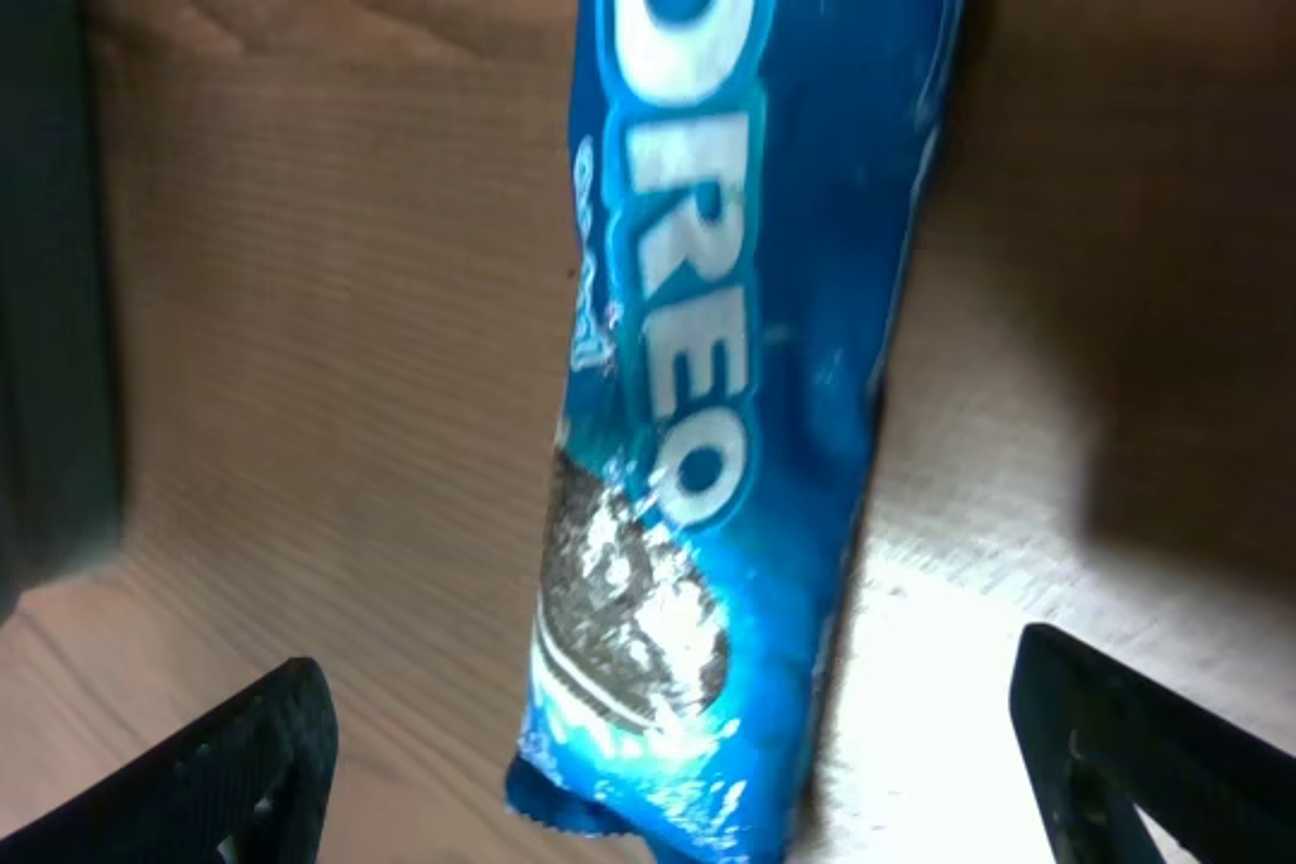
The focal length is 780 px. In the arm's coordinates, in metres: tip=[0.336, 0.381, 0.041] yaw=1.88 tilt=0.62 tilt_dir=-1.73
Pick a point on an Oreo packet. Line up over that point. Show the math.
Oreo packet: at (757, 123)
Where the gripper would land: (738, 643)
Gap right in the picture ≈ 0.005 m
Gap up in the picture ≈ 0.071 m
Picture right, in the arm's axes = (cos(yaw), sin(yaw)) = (cos(1.88), sin(1.88)) = (-0.304, 0.953)
Picture up, in the arm's axes = (-sin(yaw), cos(yaw)) = (-0.953, -0.304)
Move = gap right * picture right + gap up * picture up = 0.005 * (-0.304, 0.953) + 0.071 * (-0.953, -0.304) = (-0.069, -0.017) m
Target = tip + move = (0.336, 0.381) + (-0.069, -0.017) = (0.267, 0.364) m
Distance to move = sqrt((-0.069)^2 + (-0.017)^2) = 0.071 m
Already lined up (within 0.02 m)? 0.071 >= 0.02, so no
